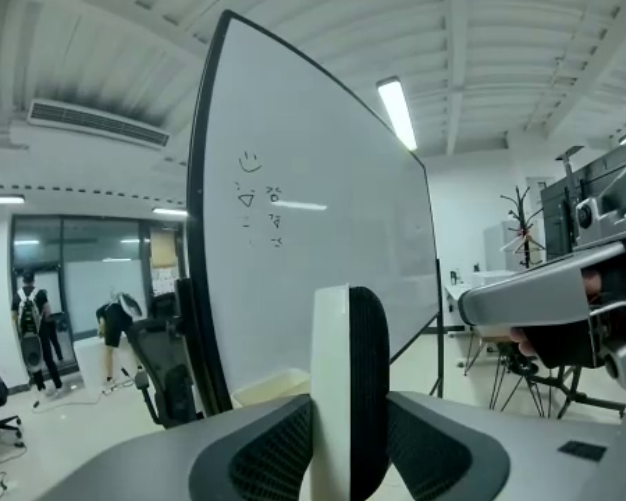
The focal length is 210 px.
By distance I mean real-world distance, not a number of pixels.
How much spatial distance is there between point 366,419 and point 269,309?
0.260m

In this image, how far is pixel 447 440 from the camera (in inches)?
1.76

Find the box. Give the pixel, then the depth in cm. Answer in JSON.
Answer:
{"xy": [269, 382], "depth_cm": 28.8}

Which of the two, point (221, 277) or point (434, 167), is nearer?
point (221, 277)

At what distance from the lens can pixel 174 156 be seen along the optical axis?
272.9cm

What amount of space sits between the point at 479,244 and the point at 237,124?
327.8 centimetres

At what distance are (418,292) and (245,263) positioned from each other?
0.749 meters

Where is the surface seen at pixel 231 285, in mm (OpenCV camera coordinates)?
(-116, 48, 291)

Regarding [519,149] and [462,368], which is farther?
[519,149]

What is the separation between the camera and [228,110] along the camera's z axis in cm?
32.4

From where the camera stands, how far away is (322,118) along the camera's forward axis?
0.495m

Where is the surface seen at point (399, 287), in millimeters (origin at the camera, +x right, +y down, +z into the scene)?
(300, 124, 677)

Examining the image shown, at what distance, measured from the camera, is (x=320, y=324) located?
0.354 feet

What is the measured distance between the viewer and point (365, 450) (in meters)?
0.076

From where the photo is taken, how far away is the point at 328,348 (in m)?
0.101

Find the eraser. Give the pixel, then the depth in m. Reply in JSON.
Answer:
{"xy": [352, 395], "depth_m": 0.087}

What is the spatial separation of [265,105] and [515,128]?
3.814m

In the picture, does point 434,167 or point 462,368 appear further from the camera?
point 434,167

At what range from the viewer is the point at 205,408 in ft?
0.722
